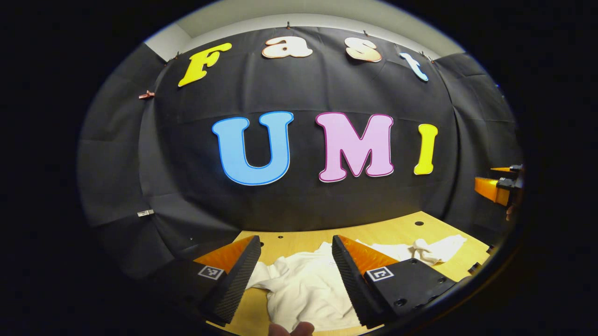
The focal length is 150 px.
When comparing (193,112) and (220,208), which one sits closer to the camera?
(193,112)

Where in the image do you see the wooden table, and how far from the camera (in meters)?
(387,233), 0.565 meters

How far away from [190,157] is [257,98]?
42.7cm

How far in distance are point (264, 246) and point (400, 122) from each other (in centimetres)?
91.8

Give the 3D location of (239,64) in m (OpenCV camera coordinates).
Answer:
(-0.261, -0.545, 0.468)

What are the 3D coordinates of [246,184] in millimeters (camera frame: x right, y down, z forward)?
(-215, 63, 595)

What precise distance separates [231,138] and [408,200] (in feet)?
3.066

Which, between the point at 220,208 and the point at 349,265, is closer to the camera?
the point at 349,265

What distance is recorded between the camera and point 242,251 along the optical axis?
0.104 metres

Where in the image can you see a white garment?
(303, 289)

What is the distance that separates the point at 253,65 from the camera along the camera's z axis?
1.578ft

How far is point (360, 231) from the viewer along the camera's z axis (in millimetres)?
649

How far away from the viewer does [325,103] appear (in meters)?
0.538

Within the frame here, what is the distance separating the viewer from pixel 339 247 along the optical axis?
11.4cm

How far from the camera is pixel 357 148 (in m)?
0.562

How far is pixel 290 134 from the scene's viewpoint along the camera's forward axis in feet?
1.816

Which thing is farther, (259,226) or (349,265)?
(259,226)

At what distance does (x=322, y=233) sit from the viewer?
2.278 feet

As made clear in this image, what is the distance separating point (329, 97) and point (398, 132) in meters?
0.361
